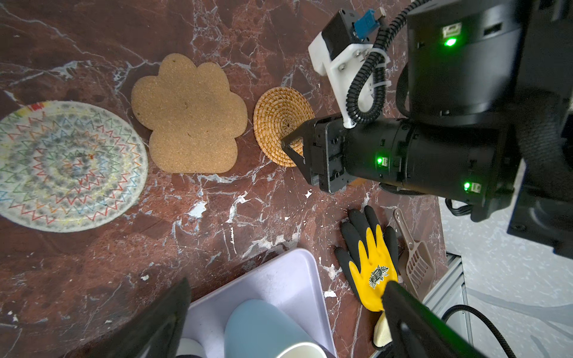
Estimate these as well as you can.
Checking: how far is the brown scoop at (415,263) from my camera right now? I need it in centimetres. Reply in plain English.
The range from the camera to the brown scoop at (415,263) is 42.8 cm.

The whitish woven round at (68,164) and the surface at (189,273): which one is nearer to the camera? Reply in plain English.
From the camera's viewpoint, the closer of the whitish woven round at (68,164) and the surface at (189,273) is the whitish woven round at (68,164).

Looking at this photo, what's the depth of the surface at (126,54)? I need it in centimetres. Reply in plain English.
The surface at (126,54) has a depth from the camera of 20.0 cm.

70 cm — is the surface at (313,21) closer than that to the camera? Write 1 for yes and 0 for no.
1

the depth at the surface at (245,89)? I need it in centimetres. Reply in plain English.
The camera is separated from the surface at (245,89) by 26.3 cm.

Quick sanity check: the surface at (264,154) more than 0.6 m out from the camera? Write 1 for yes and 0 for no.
0

